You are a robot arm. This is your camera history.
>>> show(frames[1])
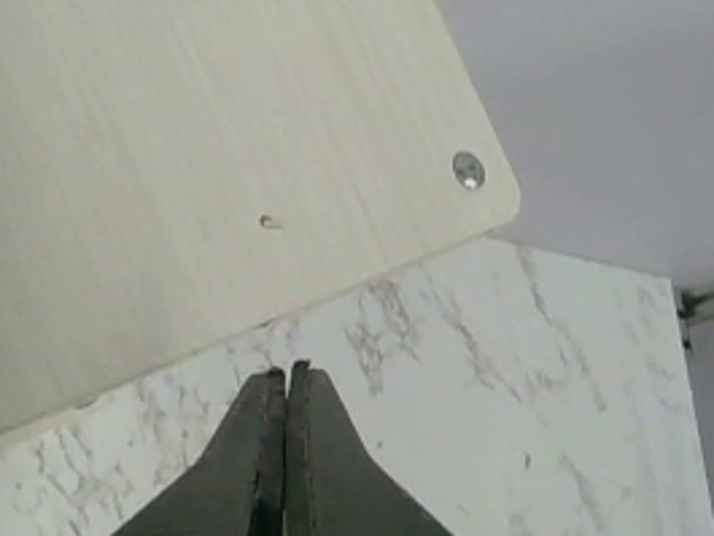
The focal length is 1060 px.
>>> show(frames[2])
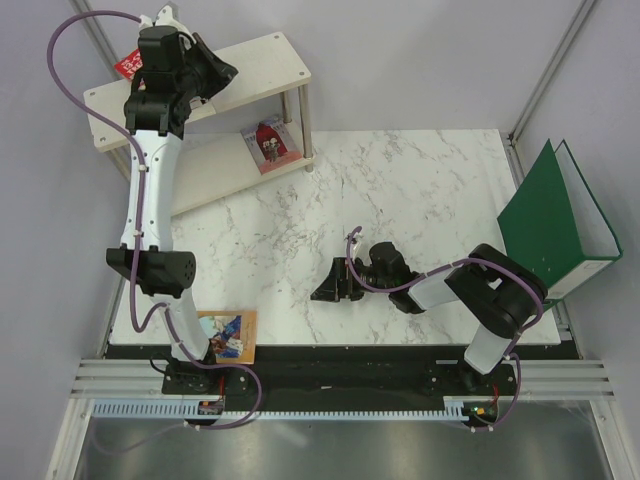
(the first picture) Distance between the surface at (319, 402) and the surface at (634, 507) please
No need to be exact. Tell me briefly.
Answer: About 789 millimetres apart.
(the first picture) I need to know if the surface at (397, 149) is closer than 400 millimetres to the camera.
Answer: Yes.
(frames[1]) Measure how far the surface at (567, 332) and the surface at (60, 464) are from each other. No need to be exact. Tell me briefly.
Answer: About 456 millimetres, straight-line.
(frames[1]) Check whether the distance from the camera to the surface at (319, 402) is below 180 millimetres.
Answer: Yes.
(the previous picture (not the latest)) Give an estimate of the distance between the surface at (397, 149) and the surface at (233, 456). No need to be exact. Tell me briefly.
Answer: roughly 200 millimetres
